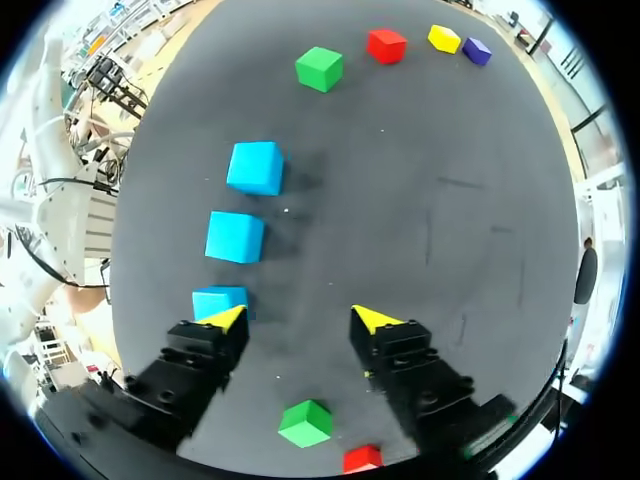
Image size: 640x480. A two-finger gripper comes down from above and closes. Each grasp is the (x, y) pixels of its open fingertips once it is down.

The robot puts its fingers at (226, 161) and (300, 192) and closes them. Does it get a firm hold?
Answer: Yes

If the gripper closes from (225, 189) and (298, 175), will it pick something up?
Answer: Yes

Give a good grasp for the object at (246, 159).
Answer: [[227, 172], [297, 178]]

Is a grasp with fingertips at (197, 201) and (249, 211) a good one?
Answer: No

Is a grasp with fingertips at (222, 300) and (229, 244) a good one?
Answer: No

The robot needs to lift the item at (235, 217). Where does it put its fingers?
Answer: [[235, 267], [243, 208]]

